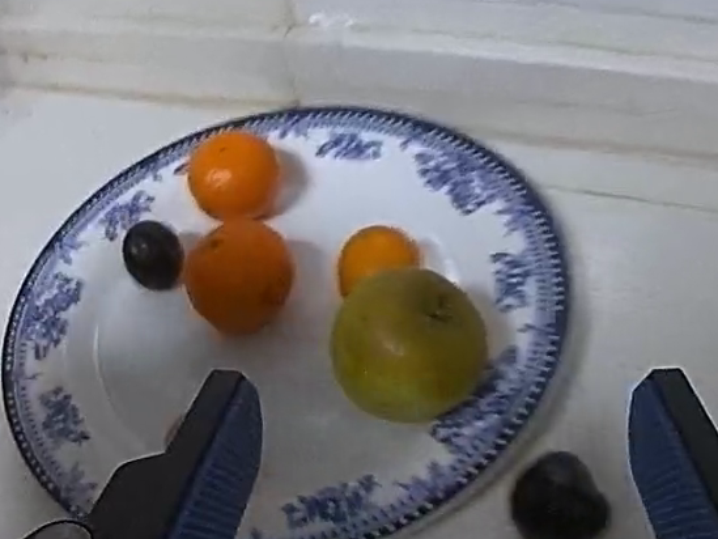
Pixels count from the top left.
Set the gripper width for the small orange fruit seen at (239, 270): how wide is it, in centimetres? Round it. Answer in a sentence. Width-wise, the small orange fruit seen at (239, 270) comes in at 4 cm.
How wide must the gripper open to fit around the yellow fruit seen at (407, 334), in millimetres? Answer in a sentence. For the yellow fruit seen at (407, 334), the width is 47 mm.
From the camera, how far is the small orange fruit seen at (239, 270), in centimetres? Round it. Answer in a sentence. Seen from the camera, the small orange fruit seen at (239, 270) lies at a depth of 28 cm.
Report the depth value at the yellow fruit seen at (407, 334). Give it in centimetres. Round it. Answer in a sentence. The camera is separated from the yellow fruit seen at (407, 334) by 23 cm.
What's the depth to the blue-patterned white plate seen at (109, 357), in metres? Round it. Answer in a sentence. The z-distance from the camera to the blue-patterned white plate seen at (109, 357) is 0.28 m.
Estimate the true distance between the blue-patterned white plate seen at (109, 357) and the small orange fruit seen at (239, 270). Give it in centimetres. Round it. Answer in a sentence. A string stretched from the blue-patterned white plate seen at (109, 357) to the small orange fruit seen at (239, 270) would measure 7 cm.
